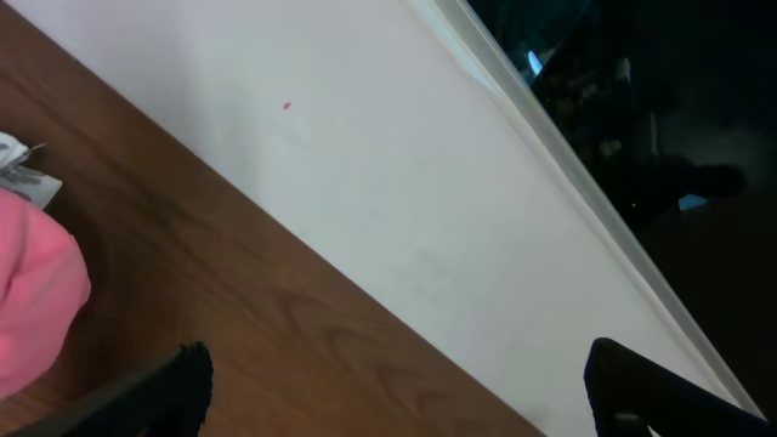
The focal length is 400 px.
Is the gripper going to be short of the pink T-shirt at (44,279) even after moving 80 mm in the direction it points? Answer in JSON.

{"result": true}

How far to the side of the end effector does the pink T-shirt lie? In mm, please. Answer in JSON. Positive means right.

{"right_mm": -238}

